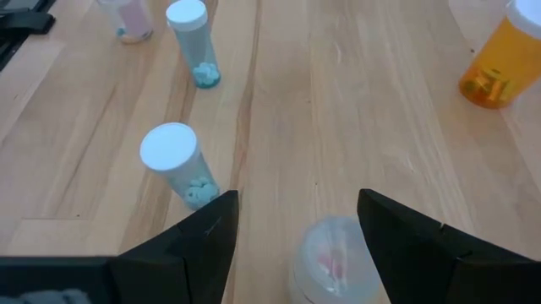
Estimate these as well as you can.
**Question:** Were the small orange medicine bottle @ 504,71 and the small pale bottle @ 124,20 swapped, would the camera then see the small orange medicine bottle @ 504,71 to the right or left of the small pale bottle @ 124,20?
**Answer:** left

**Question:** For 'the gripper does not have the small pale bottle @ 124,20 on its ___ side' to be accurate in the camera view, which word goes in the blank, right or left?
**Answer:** right

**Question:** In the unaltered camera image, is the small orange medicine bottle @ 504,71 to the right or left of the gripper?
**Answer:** right

